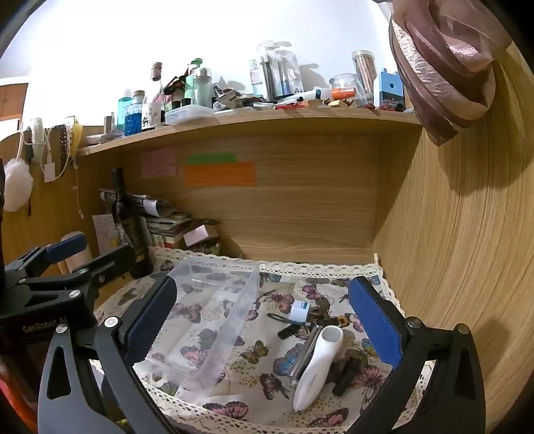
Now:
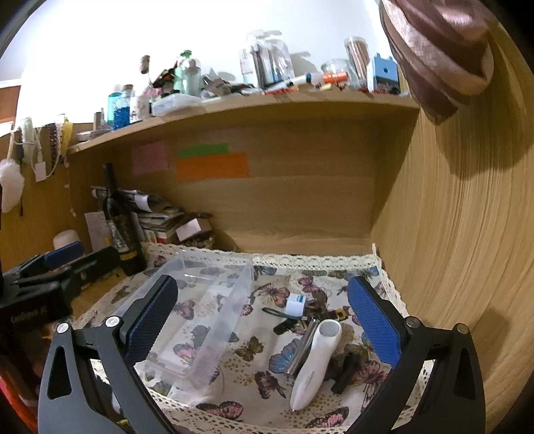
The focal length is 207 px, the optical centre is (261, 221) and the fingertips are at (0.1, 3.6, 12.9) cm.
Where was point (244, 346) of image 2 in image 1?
[249, 349]
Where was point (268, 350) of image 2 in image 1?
[272, 353]
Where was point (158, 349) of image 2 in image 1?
[165, 351]
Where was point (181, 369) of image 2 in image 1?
[188, 370]
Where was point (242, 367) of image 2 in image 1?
[247, 369]
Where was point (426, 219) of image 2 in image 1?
[426, 231]
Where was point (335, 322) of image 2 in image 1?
[337, 328]
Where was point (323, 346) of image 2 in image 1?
[325, 350]
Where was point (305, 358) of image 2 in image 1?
[308, 361]
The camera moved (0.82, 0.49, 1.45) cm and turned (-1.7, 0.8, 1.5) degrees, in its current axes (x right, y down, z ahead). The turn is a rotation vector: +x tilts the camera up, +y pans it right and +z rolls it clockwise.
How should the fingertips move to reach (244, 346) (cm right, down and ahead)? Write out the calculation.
Match in image 1: (249, 349)
Lens distortion: too large to triangulate
Depth by eye: about 27.0 cm
Right of the camera: about -2.6 cm
Down from the camera: about 18.8 cm
From the fingertips = (right, down, depth) - fingertips = (-2.6, 18.8, 27.0) - (0.1, 3.6, 12.9) = (-2.7, 15.2, 14.1) cm
Between the fingers? no
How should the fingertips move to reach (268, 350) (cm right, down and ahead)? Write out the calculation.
Match in image 1: (272, 353)
Lens distortion: too large to triangulate
Depth by eye: about 25.8 cm
Right of the camera: about 0.9 cm
Down from the camera: about 18.8 cm
From the fingertips = (right, down, depth) - fingertips = (0.9, 18.8, 25.8) - (0.1, 3.6, 12.9) = (0.8, 15.2, 12.9) cm
Between the fingers? no
